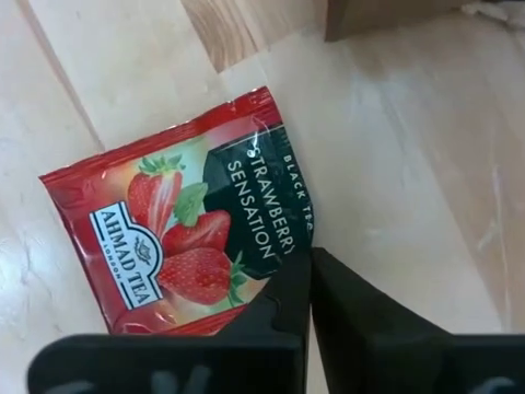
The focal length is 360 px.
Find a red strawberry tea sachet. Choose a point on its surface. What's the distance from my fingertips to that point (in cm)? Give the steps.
Where the fingertips would meet: at (308, 259), depth: about 10.9 cm
Red strawberry tea sachet: at (179, 246), depth: about 10.1 cm
Forward = object depth - fingertip depth = 10.1 - 10.9 = -0.8 cm
Right of the fingertips: about -3.7 cm
Down from the fingertips: about -0.5 cm
Distance = sqrt(forward^2 + right^2 + down^2) = sqrt((-0.8)^2 + (-3.7)^2 + (-0.5)^2) = 3.8 cm
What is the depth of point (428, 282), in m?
0.100
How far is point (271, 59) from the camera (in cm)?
9.6
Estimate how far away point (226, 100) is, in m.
0.098
